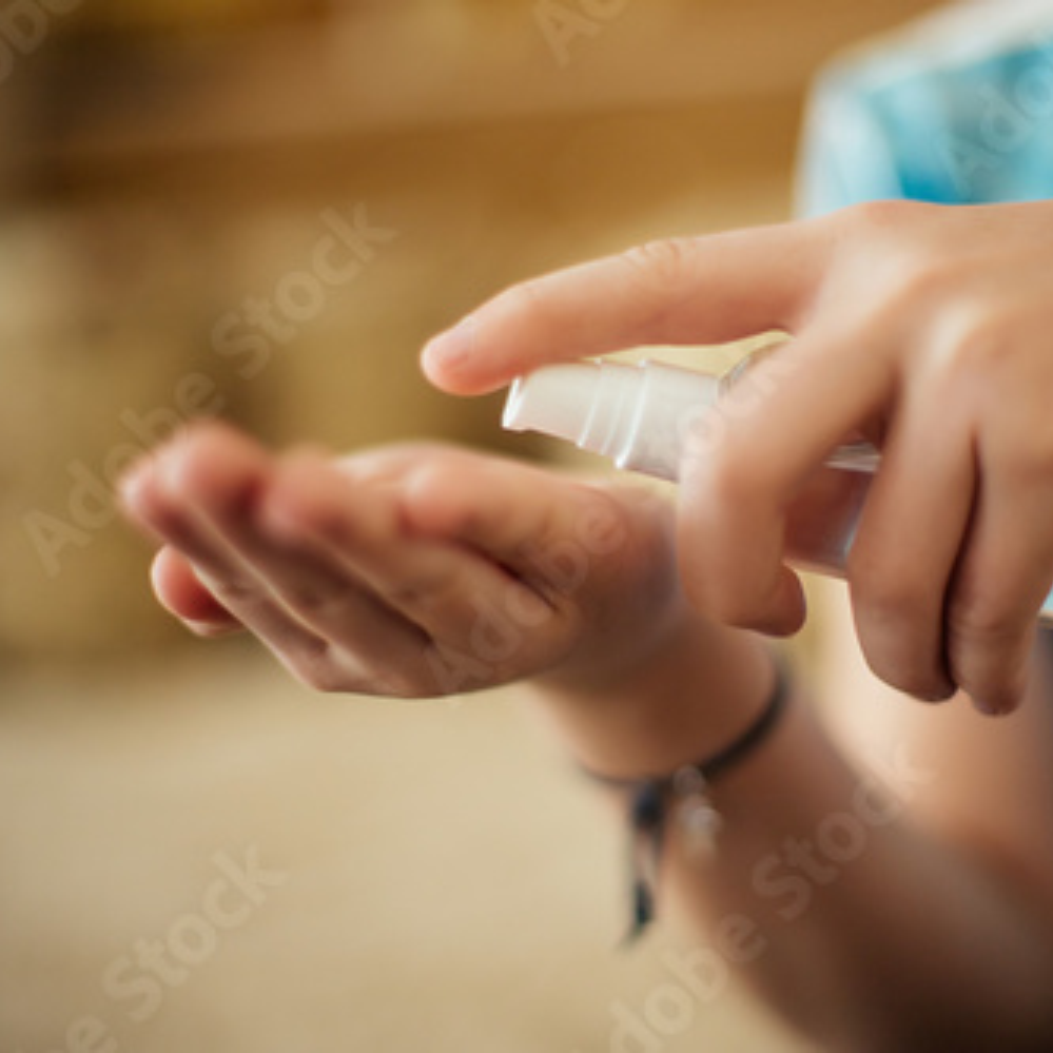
Prompt: Looking at this photo, is the black string bracelet or the clear plastic bottle at pixel [826, 501] farther from where the picture was taken?
a) the clear plastic bottle b) the black string bracelet
Response: b) the black string bracelet

Prompt: Looking at this photo, is the point at [915, 732] farther from the camera than the point at [1048, 453]?
a) No b) Yes
Response: b) Yes

Prompt: 38 cm — is the point at [981, 434] closer than that to the camera?
a) No b) Yes
Response: b) Yes

Prompt: How far back from the lens is the point at [270, 479]?
a) 36 cm b) 67 cm c) 20 cm d) 11 cm
Response: c) 20 cm

